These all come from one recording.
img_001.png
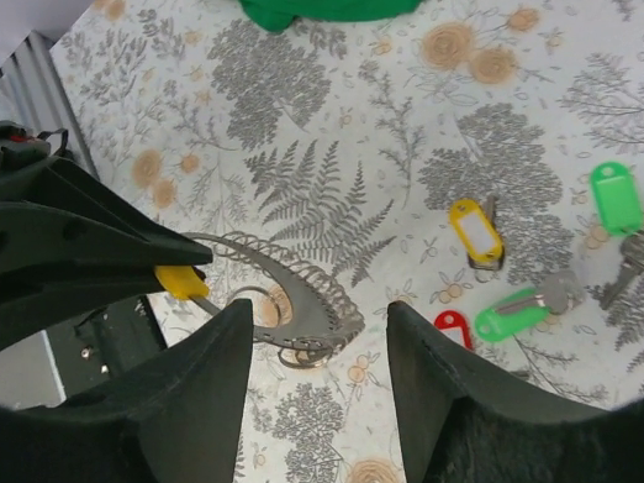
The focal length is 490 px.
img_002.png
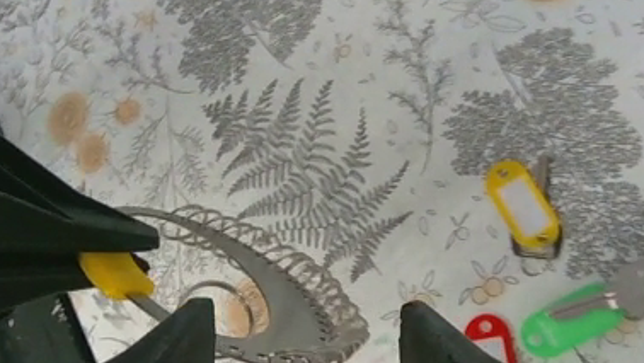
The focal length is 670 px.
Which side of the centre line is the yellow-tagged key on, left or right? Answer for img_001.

right

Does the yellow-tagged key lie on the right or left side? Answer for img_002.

right

